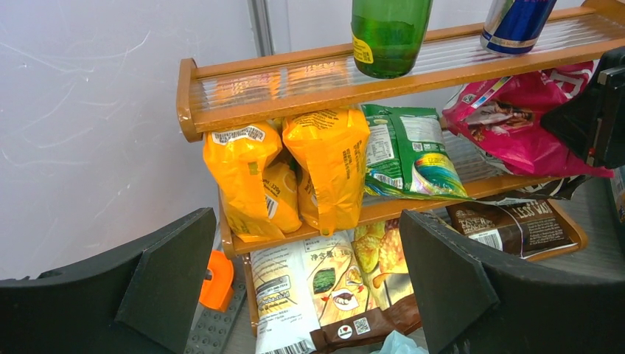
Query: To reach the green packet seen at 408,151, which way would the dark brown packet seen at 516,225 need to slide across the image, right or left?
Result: Left.
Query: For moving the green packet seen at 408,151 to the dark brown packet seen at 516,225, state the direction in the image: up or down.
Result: Down.
